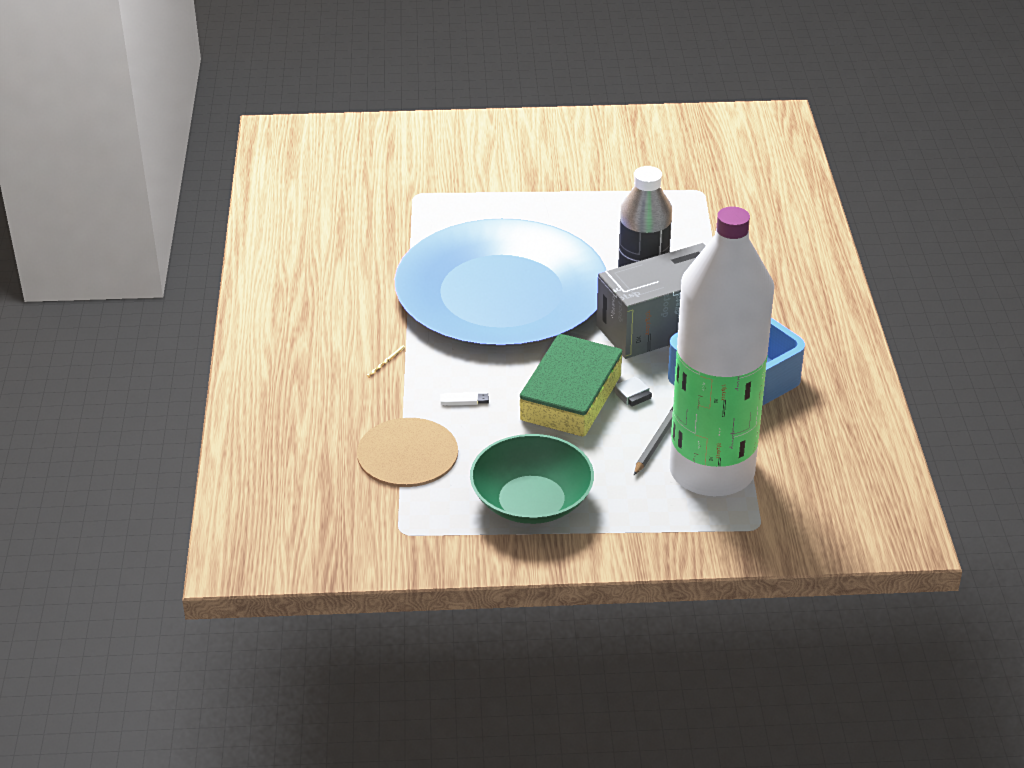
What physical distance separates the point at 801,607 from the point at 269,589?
3.990 ft

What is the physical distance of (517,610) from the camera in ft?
9.233

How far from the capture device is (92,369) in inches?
128.40

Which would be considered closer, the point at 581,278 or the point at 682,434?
the point at 682,434

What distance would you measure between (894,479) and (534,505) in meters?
0.369

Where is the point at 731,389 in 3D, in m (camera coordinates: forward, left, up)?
(1.818, -0.211, -0.005)

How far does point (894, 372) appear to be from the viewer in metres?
2.059

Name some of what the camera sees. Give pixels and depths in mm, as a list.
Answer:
- box [643, 301]: 2038 mm
- coaster [407, 452]: 1953 mm

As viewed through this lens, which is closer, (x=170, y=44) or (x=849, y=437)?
(x=849, y=437)

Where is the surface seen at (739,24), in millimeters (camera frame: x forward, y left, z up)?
(4201, -506, 799)

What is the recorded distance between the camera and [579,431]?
6.469 ft

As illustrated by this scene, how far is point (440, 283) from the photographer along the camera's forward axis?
218.0 centimetres

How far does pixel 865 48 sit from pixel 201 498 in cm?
260.2

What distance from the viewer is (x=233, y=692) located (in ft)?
8.831

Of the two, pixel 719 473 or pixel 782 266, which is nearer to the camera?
pixel 719 473

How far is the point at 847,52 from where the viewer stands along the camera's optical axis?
4.102m

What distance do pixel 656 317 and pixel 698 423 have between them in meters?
0.238

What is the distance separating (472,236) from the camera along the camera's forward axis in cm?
223.7
